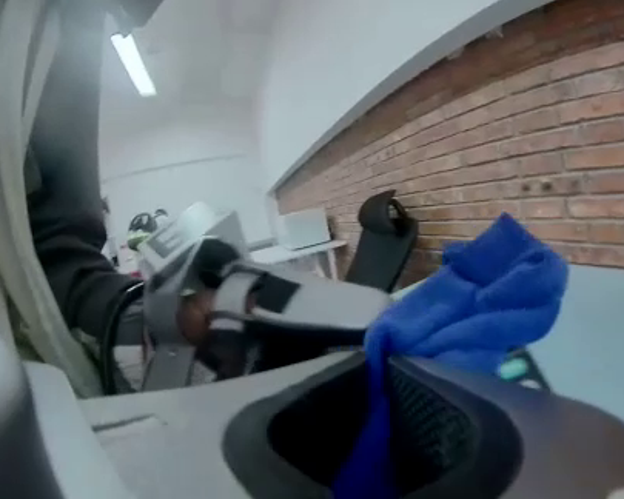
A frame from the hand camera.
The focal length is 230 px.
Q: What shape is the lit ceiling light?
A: It is a long, narrow rectangle.
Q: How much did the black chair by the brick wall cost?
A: The photo can't tell us what the chair cost.
Q: what depth is the spot at column 518, row 371 at
A: 20.3 cm
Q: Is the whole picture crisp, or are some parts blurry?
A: Some parts are blurry
